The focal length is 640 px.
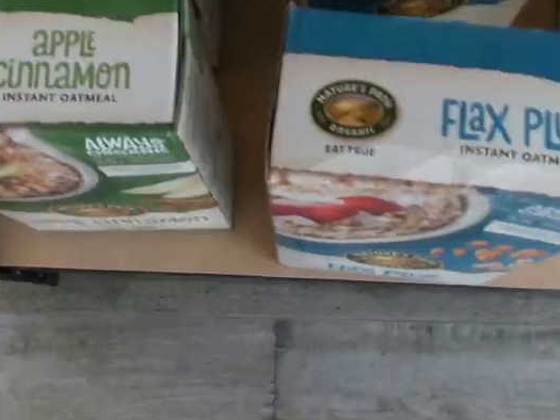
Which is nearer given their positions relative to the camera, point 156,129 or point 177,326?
point 156,129

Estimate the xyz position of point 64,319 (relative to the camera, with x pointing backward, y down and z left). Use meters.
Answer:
(-0.494, 0.084, 0.166)

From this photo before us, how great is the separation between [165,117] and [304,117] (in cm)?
4.8

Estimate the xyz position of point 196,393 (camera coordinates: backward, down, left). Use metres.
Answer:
(-0.481, 0.137, 0.062)

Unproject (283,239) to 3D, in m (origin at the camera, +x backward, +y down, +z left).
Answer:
(-0.314, 0.014, -0.002)

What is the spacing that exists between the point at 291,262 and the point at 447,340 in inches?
6.45

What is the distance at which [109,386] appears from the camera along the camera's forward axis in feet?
1.591

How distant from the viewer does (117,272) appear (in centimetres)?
49.8

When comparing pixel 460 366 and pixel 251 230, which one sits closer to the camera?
pixel 251 230

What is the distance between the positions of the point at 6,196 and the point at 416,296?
302 mm

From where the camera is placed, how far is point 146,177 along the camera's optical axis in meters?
0.272

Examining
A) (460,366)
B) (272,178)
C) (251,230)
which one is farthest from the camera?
(460,366)

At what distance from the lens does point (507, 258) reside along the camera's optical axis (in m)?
0.294

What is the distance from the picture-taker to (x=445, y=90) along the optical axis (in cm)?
21.8

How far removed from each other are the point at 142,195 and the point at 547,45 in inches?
7.24

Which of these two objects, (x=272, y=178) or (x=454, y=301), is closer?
(x=272, y=178)

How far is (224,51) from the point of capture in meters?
0.436

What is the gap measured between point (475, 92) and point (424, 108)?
0.059 feet

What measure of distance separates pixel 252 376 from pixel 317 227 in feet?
0.763

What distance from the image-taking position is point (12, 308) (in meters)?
0.497

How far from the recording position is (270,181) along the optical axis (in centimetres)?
21.9

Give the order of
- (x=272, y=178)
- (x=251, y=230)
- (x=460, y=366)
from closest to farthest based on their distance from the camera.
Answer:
(x=272, y=178) → (x=251, y=230) → (x=460, y=366)

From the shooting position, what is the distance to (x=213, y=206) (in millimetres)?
341
